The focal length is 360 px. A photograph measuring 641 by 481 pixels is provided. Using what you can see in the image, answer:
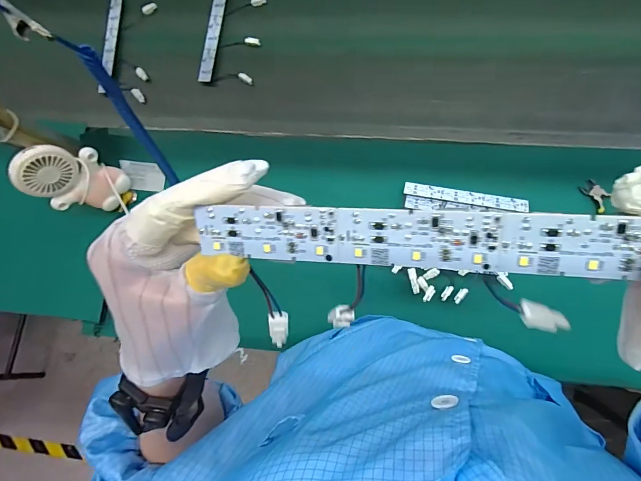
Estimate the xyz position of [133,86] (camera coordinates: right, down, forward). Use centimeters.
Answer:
(-33.8, -28.5, 71.7)

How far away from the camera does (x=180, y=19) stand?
71.9 cm

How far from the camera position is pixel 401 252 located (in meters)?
0.144

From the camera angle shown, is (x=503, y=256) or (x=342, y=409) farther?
(x=342, y=409)

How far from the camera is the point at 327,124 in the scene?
2.097ft

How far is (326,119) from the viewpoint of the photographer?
2.109 feet

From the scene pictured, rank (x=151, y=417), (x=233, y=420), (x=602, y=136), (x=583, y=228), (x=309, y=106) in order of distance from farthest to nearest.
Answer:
(x=309, y=106)
(x=602, y=136)
(x=233, y=420)
(x=151, y=417)
(x=583, y=228)

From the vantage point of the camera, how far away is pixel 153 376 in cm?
21.6

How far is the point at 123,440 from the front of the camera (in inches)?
12.13

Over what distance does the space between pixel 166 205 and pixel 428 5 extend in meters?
0.706

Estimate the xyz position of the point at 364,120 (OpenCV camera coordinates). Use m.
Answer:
(0.080, -0.208, 0.626)

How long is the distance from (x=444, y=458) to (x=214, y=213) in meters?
0.172

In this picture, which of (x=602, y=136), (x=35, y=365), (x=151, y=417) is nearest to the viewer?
(x=151, y=417)

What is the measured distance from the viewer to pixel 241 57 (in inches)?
26.75

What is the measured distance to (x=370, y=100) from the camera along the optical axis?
62.8 cm

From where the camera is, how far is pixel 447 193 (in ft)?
1.850

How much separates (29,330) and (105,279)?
5.960 feet

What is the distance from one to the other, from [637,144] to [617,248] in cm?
54.0

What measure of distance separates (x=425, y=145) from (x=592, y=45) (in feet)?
1.204

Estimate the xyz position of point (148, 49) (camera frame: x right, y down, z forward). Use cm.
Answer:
(-31.6, -35.9, 72.5)

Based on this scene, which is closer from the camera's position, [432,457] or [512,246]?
[512,246]

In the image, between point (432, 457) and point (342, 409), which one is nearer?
point (432, 457)

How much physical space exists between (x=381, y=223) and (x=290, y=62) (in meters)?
0.607
